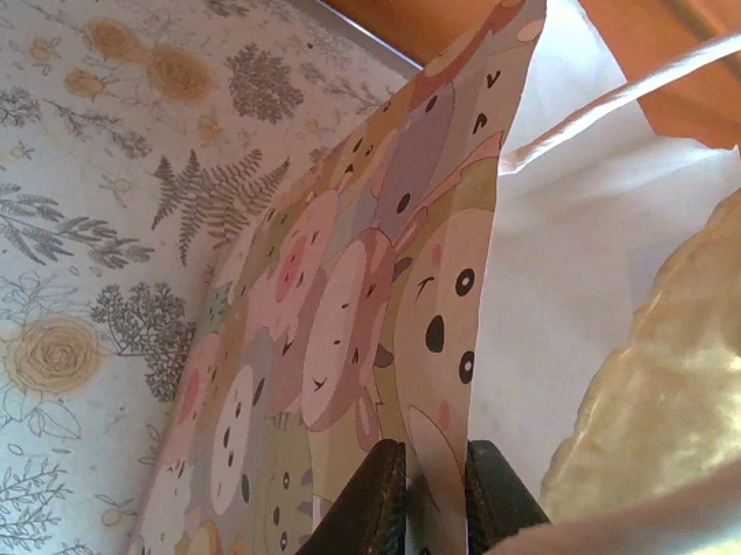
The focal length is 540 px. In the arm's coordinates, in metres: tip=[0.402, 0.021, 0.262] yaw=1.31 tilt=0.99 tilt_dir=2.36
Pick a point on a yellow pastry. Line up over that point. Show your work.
Yellow pastry: pixel (711, 365)
Spot straight below the gripper: (327, 467)
Offset right in the picture ≈ 0.052 m
Offset up in the picture ≈ 0.019 m
Picture right, in the arm's axes = (cos(yaw), sin(yaw)) = (cos(1.31), sin(1.31)) = (0.258, 0.966)
Picture up, in the arm's axes = (-sin(yaw), cos(yaw)) = (-0.966, 0.258)
Move = offset right * picture right + offset up * picture up = 0.052 * (0.258, 0.966) + 0.019 * (-0.966, 0.258) = (-0.005, 0.055) m
New position = tip + move = (0.402, 0.021) + (-0.005, 0.055) = (0.397, 0.076) m
Length of the move = sqrt((-0.005)^2 + 0.055^2) = 0.055 m
Lined up before moving (within 0.02 m)? 0.055 >= 0.02, so no
